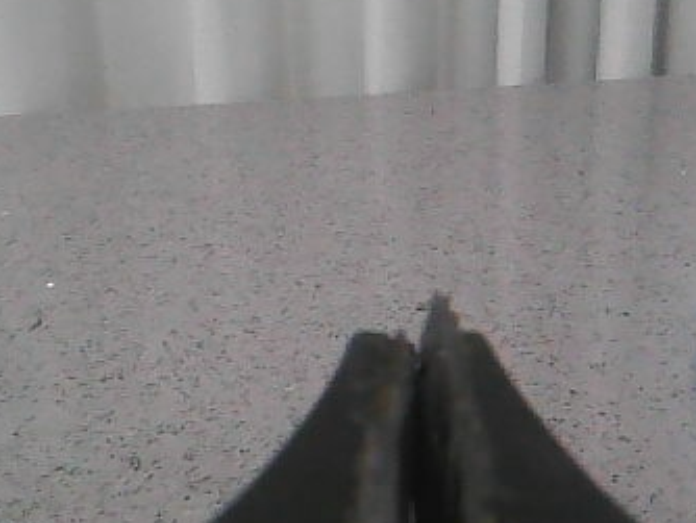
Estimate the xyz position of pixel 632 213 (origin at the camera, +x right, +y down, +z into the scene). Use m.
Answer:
(0.166, -0.028, 0.587)

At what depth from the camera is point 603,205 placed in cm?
60.0

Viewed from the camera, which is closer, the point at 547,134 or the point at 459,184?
the point at 459,184

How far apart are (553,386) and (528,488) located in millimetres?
361

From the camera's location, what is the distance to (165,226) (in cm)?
59.8

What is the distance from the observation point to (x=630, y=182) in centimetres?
62.7

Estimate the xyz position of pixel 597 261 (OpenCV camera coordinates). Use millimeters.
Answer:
(132, 0, 536)

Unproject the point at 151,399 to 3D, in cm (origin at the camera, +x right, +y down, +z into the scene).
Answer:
(-8.2, 5.7, 44.5)

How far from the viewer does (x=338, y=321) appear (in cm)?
49.3

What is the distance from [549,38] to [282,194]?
12.16 inches

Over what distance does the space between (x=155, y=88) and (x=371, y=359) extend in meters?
0.72

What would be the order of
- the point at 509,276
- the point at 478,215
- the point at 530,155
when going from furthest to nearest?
1. the point at 530,155
2. the point at 478,215
3. the point at 509,276

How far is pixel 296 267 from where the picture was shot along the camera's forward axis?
0.54m

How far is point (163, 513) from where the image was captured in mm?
382

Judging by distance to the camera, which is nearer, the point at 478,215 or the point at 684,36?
the point at 478,215

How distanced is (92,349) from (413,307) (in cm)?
15.0

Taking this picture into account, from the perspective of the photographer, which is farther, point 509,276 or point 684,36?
point 684,36

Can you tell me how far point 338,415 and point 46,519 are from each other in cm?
31.1

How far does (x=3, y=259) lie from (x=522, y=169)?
0.32 metres

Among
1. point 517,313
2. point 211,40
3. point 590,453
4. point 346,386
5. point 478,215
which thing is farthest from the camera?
point 211,40

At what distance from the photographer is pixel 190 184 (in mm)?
651

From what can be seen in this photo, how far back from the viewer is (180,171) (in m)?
0.67

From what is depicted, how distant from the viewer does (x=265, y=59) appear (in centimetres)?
79.7
